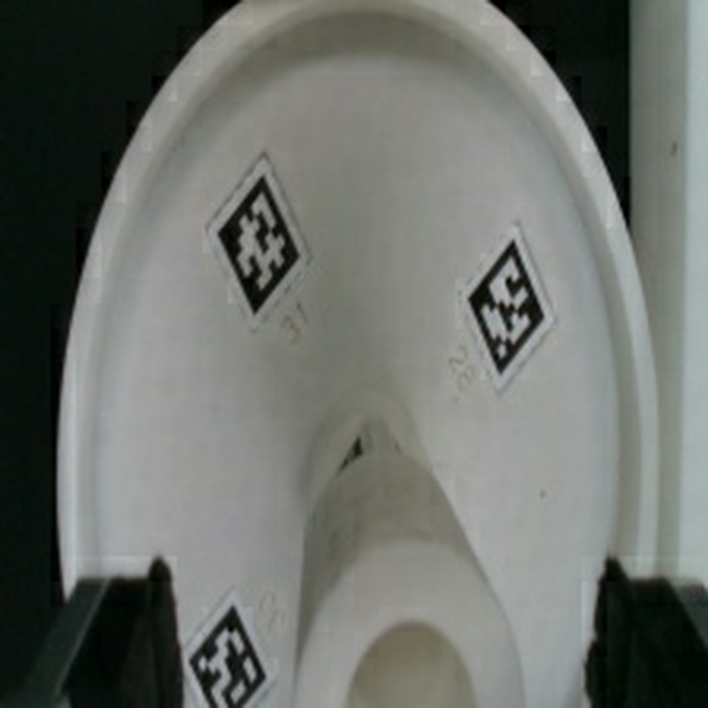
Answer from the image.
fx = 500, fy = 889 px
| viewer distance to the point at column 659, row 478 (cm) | 17.8 |
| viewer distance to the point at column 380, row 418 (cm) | 16.5 |
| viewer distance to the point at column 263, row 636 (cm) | 18.2 |
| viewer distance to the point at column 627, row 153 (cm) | 18.2 |
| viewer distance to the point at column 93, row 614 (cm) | 7.4 |
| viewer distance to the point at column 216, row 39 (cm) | 15.7 |
